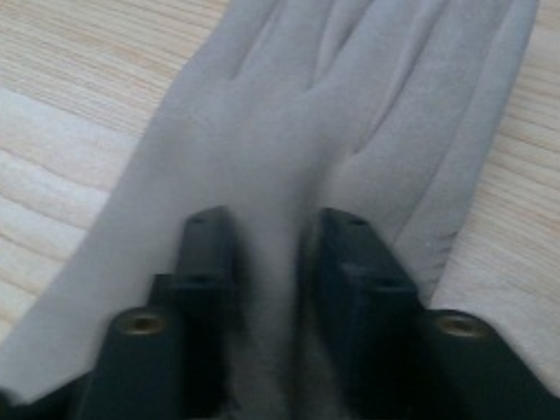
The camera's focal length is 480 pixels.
point-to-point distance the glove at (377, 87)–the point at (534, 350) (centimetres) ... 7.3
depth at the point at (527, 74) (centimetres) ... 15.4
the glove at (377, 87) depth from viewpoint (centimetres) ... 12.9
the point at (200, 308) camera range (centimetres) ... 7.1
estimated depth of the point at (102, 206) (centimetres) ... 11.5
the point at (69, 200) camera distance (centimetres) ... 12.0
the point at (543, 337) distance to camera (centimetres) ... 11.6
